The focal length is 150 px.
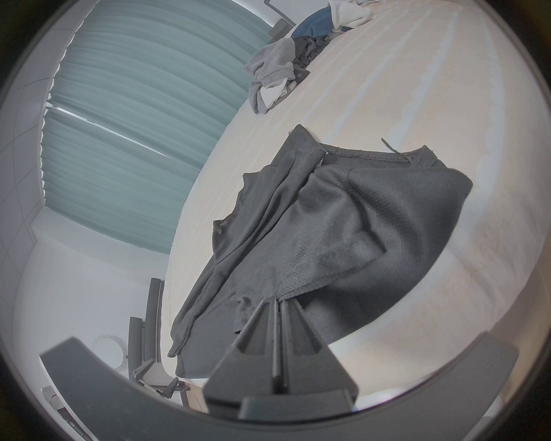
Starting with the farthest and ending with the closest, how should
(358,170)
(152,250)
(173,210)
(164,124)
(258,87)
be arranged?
(152,250), (173,210), (164,124), (258,87), (358,170)

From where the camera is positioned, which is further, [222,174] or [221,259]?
[222,174]

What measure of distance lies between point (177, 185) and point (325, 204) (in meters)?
1.85

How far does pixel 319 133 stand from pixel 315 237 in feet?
0.46

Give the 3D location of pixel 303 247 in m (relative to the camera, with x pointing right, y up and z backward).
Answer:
(0.024, -0.022, -0.121)

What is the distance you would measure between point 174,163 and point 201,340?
66.21 inches

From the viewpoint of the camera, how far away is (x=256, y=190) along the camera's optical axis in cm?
21.7

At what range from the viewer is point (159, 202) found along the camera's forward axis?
5.025 feet

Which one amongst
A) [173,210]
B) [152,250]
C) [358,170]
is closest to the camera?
[358,170]

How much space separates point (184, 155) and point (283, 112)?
1.49 metres

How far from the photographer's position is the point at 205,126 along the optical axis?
1.22 metres

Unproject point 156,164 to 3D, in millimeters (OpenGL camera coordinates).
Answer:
(-1253, 599, -1251)

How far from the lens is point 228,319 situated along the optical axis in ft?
0.56

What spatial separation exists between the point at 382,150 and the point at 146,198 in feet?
6.97

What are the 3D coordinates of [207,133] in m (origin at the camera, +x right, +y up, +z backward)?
(-0.674, 0.874, -1.270)

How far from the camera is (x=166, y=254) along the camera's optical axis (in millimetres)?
2110

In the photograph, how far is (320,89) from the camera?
0.21m

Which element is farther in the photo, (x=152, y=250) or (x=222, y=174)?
(x=152, y=250)

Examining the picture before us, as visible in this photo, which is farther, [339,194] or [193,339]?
[193,339]

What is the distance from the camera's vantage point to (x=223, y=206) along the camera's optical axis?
1.151 ft

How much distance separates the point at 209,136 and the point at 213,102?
33.8 cm

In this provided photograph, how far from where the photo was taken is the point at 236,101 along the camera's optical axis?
1.16 metres

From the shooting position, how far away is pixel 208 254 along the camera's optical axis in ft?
1.08
